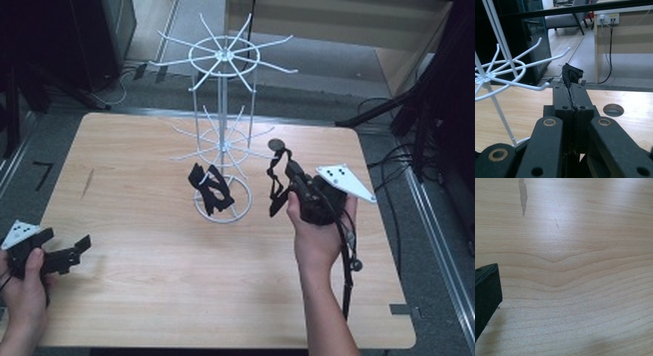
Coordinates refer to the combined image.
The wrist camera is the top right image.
1. Now find how far the spot at (612, 74) is from the spot at (577, 104).
Options: 8 ft | 4 ft | 12 ft | 6 ft
6 ft
2. Let me know the depth of the spot at (520, 38).
Options: 23 ft | 8 ft | 5 ft | 14 ft
5 ft
3. From this vantage point, how far off is the spot at (527, 45)?
Options: 5 ft | 8 ft | 15 ft | 3 ft
5 ft
4. Depth to the spot at (612, 74), please.
Options: 6 ft | 3 ft | 12 ft | 1 ft
6 ft
5. Judging by depth only, is the spot at (649, 91) nearer to the viewer than the spot at (577, 104)?
Options: Yes | No
No
6. the depth at the spot at (533, 37)?
Options: 5 ft | 3 ft | 8 ft
5 ft
7. The spot at (566, 25) — depth?
Options: 10 ft | 20 ft
10 ft
